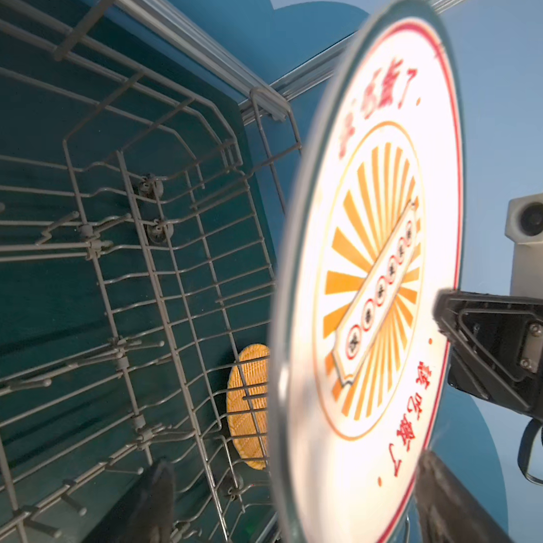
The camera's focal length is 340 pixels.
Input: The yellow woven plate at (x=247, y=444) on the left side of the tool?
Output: Yes.
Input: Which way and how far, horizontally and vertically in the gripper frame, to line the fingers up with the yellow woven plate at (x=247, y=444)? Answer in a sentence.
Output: It's 6.5 centimetres left and 33.5 centimetres down in the gripper's frame.
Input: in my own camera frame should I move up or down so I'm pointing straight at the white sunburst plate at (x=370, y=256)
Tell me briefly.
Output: Up, as the camera sees it.
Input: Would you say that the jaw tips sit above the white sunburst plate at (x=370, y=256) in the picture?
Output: No.
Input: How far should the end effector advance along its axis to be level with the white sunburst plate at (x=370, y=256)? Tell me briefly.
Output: Around 4.2 centimetres forward.
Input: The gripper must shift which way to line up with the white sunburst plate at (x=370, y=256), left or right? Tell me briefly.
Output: Right, that's it.
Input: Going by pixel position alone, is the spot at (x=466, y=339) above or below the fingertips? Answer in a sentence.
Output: In the photo, the spot at (x=466, y=339) is above the fingertips.
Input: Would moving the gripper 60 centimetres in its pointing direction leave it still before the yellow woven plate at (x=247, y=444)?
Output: No.
